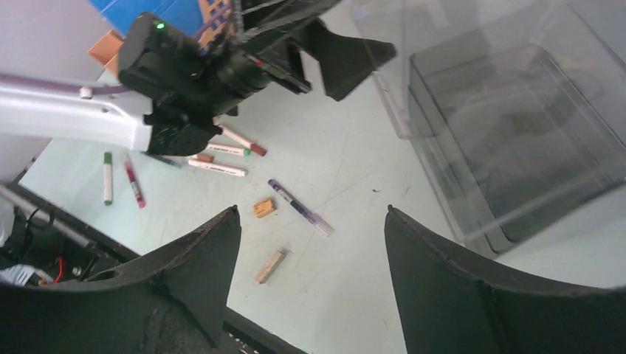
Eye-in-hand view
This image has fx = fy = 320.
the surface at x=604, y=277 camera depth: 38.1 cm.
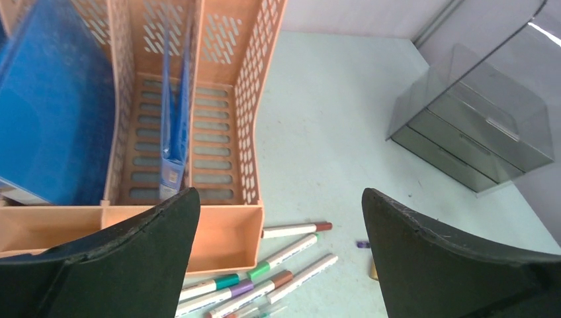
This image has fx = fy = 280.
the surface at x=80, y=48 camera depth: 33.2 cm.
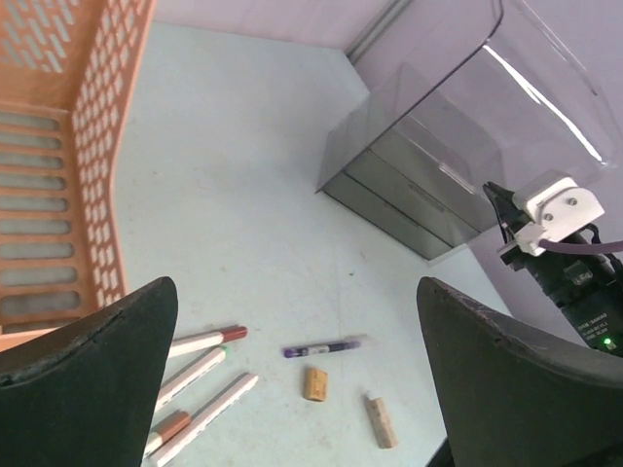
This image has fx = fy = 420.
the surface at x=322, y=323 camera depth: 52.0 cm.
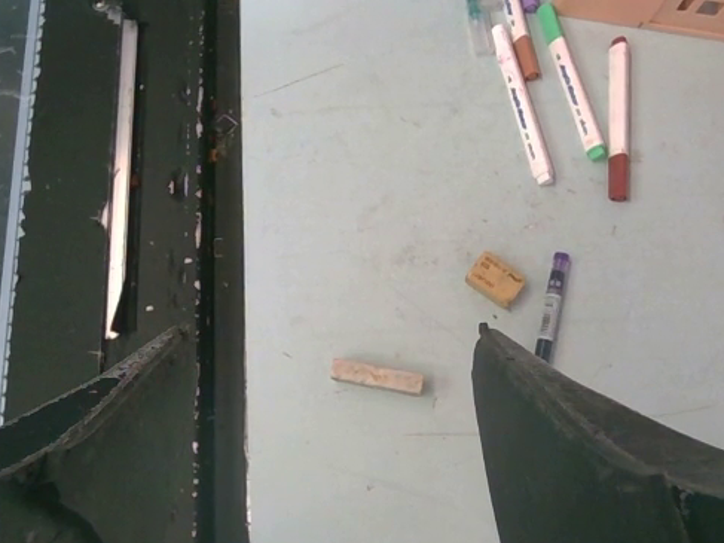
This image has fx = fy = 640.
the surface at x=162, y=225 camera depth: 41.8 cm.
